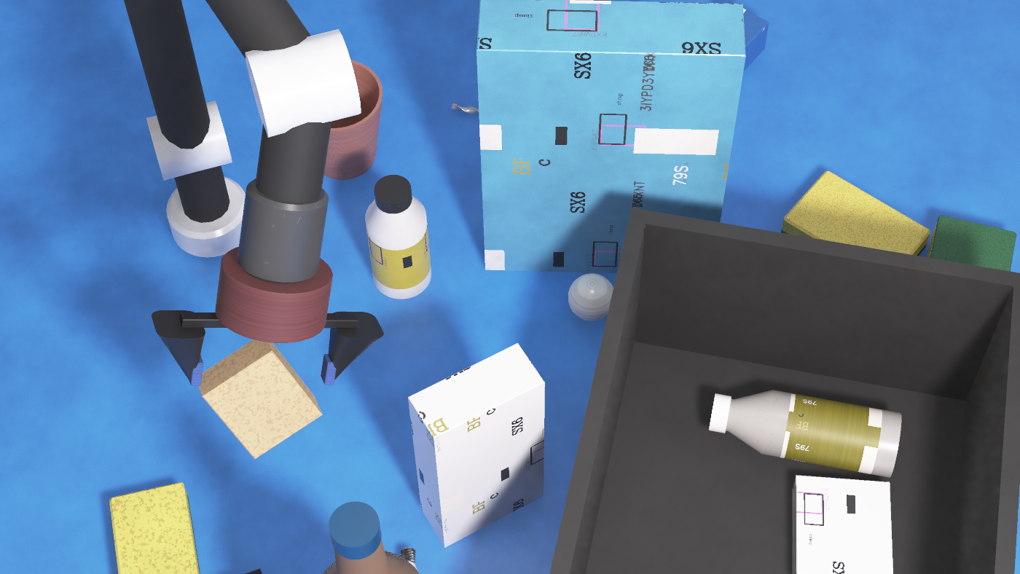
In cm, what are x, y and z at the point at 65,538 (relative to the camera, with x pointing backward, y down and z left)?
(-133.4, 19.7, 34.8)

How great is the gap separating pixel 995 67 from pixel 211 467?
0.810 m

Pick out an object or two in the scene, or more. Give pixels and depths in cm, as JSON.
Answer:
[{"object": "box", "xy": [479, 443], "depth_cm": 122.3}, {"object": "bottle", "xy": [398, 239], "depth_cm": 138.6}]

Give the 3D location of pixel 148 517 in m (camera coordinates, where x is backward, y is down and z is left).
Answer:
(-1.316, 0.178, 0.279)

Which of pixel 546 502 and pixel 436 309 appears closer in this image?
pixel 546 502

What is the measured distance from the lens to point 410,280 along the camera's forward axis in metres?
1.436

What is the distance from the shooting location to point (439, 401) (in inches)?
47.06

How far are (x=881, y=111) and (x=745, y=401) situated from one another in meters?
0.370

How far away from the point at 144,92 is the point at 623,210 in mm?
490

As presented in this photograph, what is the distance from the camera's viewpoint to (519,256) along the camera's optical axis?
4.768 ft

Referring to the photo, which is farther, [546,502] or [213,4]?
[546,502]

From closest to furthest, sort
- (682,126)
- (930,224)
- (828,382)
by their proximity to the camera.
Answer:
(682,126), (828,382), (930,224)

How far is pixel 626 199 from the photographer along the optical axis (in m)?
1.380

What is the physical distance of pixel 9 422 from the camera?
139.3 centimetres

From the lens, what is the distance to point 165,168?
4.524 ft

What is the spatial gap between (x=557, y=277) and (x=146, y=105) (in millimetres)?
425

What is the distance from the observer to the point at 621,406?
139.2 cm

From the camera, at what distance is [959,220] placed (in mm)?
1455
